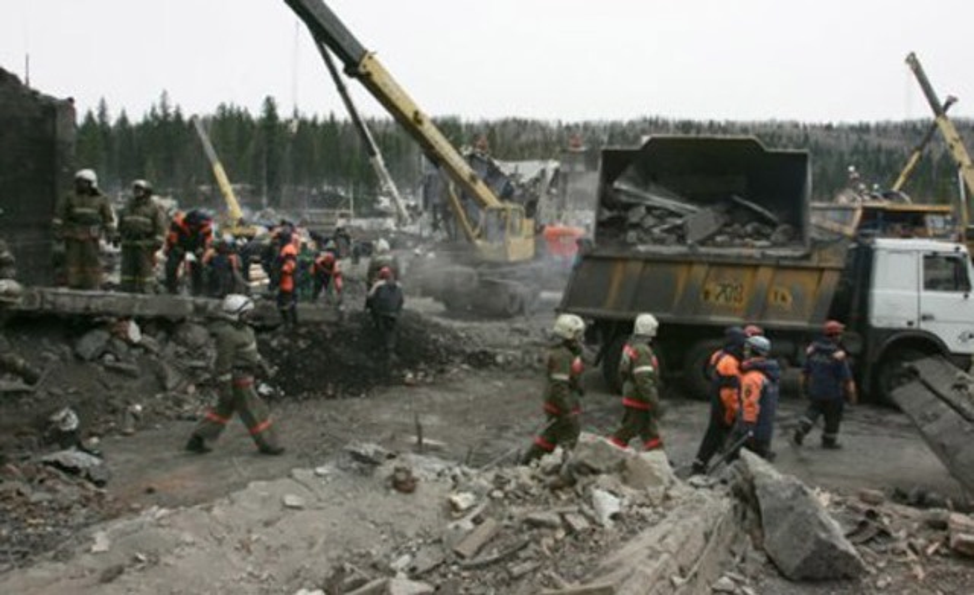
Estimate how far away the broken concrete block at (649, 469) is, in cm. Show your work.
Edge pixels: (623, 470), (673, 470)
True size ≈ 35.3 cm
Size in pixels = 673 - 623 = 50 px
Focal length ≈ 950 px
Distance from the camera = focal length × true size / size in pixels = 950 × 35.3 / 50 = 670.7 cm
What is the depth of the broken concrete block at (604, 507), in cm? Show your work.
Edge pixels: (606, 490), (606, 527)
True size ≈ 24.1 cm
Size in pixels = 527 - 490 = 37 px
Distance from the camera = focal length × true size / size in pixels = 950 × 24.1 / 37 = 618.8 cm
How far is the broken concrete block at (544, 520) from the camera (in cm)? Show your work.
Edge pixels: (523, 519), (561, 522)
True size ≈ 24.4 cm
Size in pixels = √((561 - 523)² + (522 - 519)²) = 38 px
Distance from the camera = focal length × true size / size in pixels = 950 × 24.4 / 38 = 610.0 cm
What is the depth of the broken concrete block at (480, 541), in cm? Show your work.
Edge pixels: (458, 557), (496, 519)
True size ≈ 32.8 cm
Size in pixels = √((496 - 458)² + (557 - 519)²) = 54 px
Distance from the camera = focal length × true size / size in pixels = 950 × 32.8 / 54 = 577.0 cm
